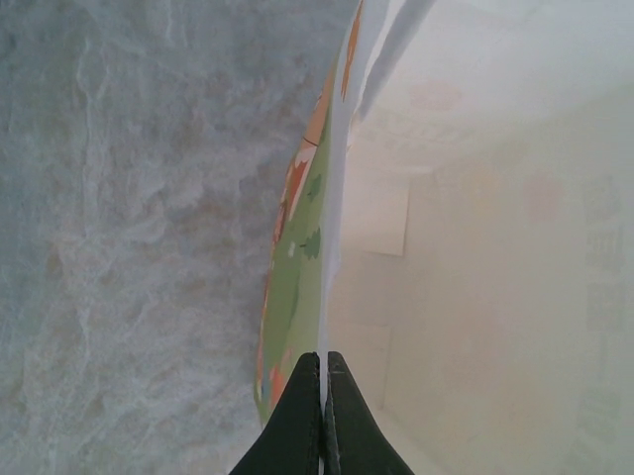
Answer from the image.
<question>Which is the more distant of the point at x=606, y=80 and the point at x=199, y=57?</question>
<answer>The point at x=199, y=57</answer>
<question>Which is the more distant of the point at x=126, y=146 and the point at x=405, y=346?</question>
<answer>The point at x=126, y=146</answer>
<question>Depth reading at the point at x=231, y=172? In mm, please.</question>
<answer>377mm</answer>
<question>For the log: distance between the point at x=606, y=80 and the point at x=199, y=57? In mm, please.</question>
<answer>358mm</answer>
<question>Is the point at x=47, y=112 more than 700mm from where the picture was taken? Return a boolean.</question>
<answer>False</answer>
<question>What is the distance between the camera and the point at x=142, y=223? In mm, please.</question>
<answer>357mm</answer>
